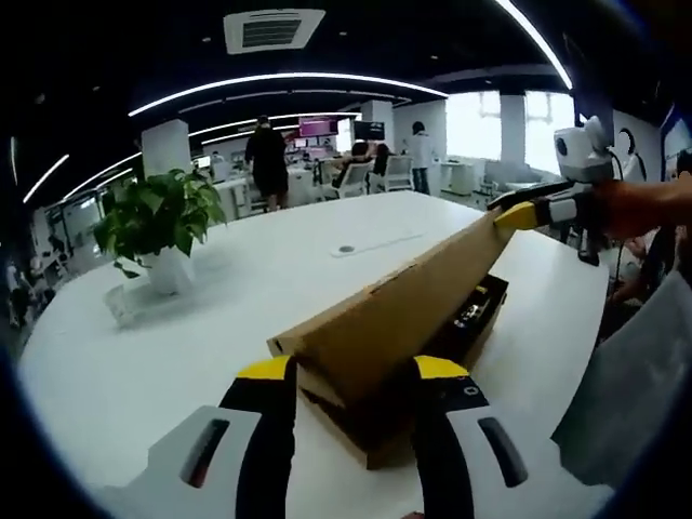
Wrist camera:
How far is the potted plant at (x=160, y=222) from point (x=390, y=315)? (Unit: m) I get 0.48 m.
Given point (x=390, y=315) and the potted plant at (x=160, y=222), return the one closer to the camera. Looks like point (x=390, y=315).
What is the distance between point (x=256, y=134) and point (x=314, y=173), measured point to point? (Unit: m) Roughly 1.22 m in a straight line.
